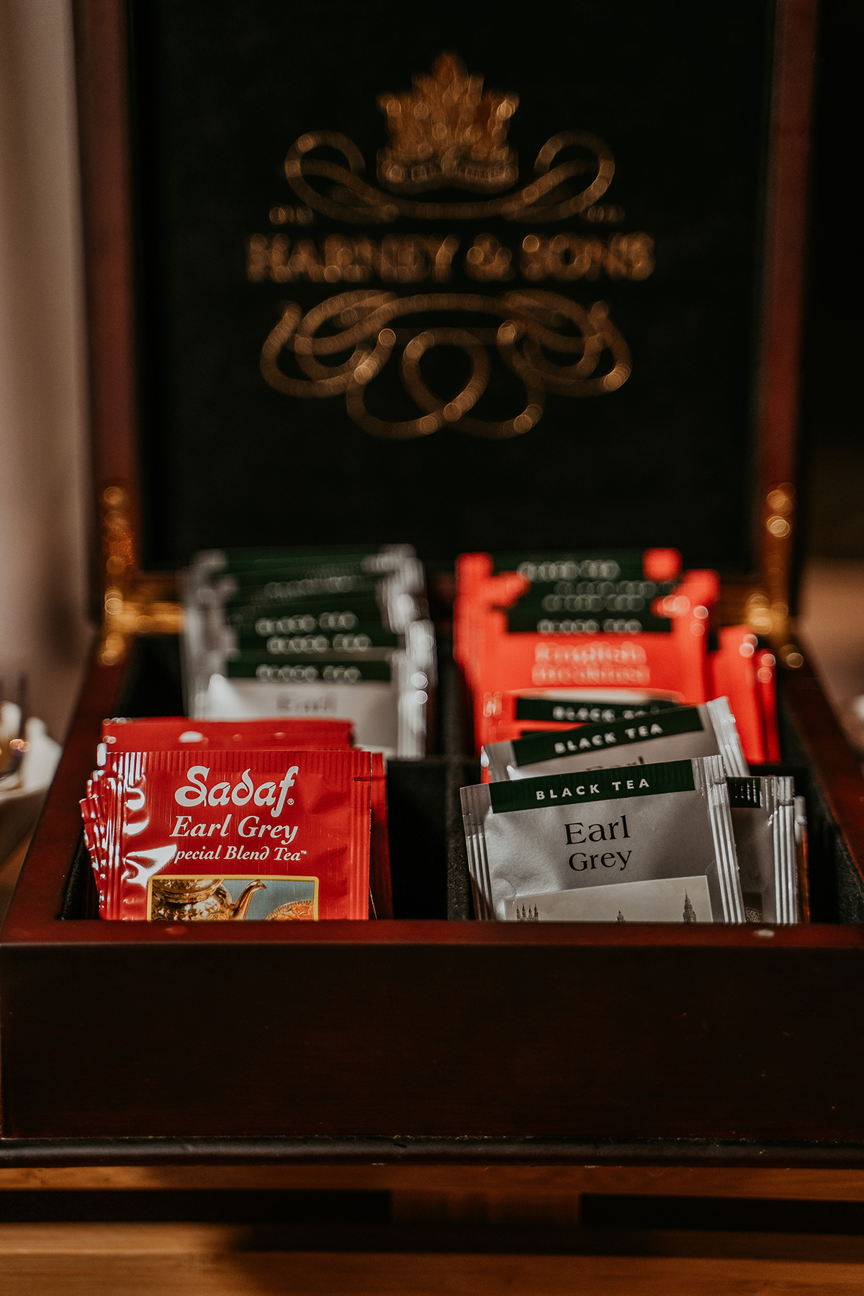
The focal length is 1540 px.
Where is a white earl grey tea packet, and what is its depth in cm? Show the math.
Position in the image: (606, 847)
Edge pixels: (469, 847), (734, 844)
Size in pixels = √((734 - 469)² + (847 - 844)²) = 265 px
True size ≈ 6.2 cm
Distance = focal length · true size / size in pixels = 1540 · 6.2 / 265 = 36.0 cm
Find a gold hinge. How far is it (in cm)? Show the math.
Position in the image: (776, 574)
Edge pixels: (777, 484), (784, 665)
Size in pixels = √((784 - 777)² + (665 - 484)²) = 181 px
True size ≈ 5.5 cm
Distance = focal length · true size / size in pixels = 1540 · 5.5 / 181 = 46.8 cm
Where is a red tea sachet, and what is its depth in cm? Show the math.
Position in the image: (232, 835)
Edge pixels: (87, 835), (367, 835)
Size in pixels = 367 - 87 = 280 px
True size ≈ 6.6 cm
Distance = focal length · true size / size in pixels = 1540 · 6.6 / 280 = 36.3 cm
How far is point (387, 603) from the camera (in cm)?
46.6
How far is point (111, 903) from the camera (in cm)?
35.7
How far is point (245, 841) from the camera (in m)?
0.363
